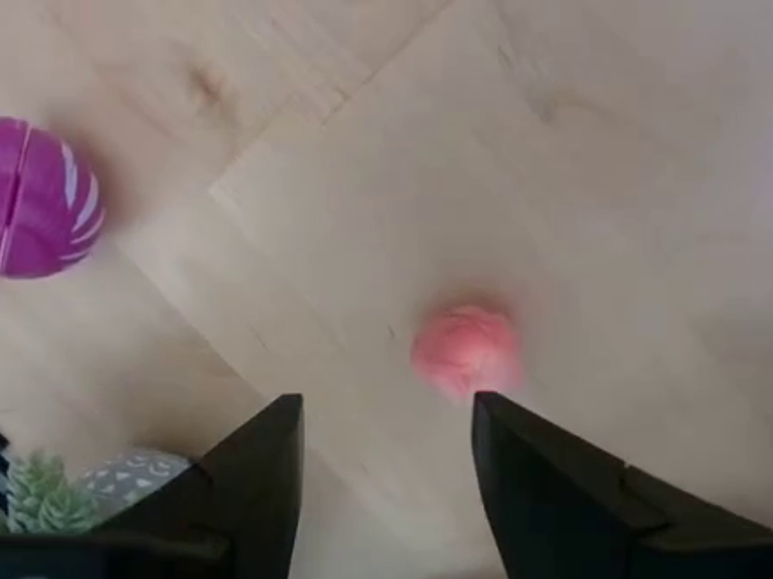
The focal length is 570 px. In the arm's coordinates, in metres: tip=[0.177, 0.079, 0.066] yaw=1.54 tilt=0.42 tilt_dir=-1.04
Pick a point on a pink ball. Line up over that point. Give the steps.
Pink ball: at (465, 350)
Spot straight below the gripper: (458, 254)
Offset right in the image ~ 0.008 m
Offset up in the image ~ -0.021 m
Image right, in the arm's axes = (cos(yaw), sin(yaw)) = (cos(1.54), sin(1.54)) = (0.031, 1.000)
Image up, in the arm's axes = (-sin(yaw), cos(yaw)) = (-1.000, 0.031)
Move = offset right * image right + offset up * image up = 0.008 * (0.031, 1.000) + (-0.021) * (-1.000, 0.031) = (0.021, 0.007) m
New position = tip + move = (0.177, 0.079) + (0.021, 0.007) = (0.198, 0.086) m
Length of the move = sqrt(0.021**2 + 0.007**2) = 0.022 m
Already lined up (within 0.02 m)? 0.022 >= 0.02, so no
